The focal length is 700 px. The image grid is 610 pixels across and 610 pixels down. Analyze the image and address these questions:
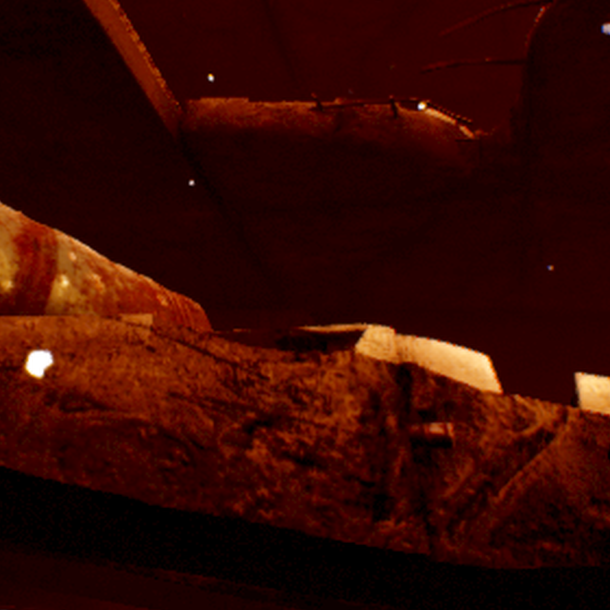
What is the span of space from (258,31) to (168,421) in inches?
316

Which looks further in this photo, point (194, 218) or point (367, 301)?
point (367, 301)

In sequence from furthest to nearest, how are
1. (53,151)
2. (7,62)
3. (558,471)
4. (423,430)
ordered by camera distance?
1. (53,151)
2. (7,62)
3. (558,471)
4. (423,430)

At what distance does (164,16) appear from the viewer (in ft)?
26.4

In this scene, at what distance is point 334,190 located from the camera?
600cm

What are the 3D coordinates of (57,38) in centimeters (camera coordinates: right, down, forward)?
(-169, -183, 438)

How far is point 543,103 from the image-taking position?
489 cm

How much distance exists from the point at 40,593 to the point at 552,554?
40.3 feet

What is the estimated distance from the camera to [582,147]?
5.38 metres

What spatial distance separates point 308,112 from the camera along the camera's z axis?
208 inches

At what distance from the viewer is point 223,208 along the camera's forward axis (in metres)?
6.55

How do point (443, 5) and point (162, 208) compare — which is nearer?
point (162, 208)

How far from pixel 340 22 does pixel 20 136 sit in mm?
4300

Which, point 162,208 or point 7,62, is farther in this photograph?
point 162,208

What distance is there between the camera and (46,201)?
649cm

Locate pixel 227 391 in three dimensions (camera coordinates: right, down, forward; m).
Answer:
(-0.13, 0.13, 1.13)

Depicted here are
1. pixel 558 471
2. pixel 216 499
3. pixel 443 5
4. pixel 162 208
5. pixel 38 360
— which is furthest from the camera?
pixel 443 5

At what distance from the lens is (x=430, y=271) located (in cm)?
734

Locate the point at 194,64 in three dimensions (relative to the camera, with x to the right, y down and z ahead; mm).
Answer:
(-1480, -3222, 8835)

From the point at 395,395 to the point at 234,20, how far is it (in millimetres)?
7810

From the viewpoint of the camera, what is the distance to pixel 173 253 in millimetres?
7358

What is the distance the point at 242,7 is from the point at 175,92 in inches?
76.1

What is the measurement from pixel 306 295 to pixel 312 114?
313 cm
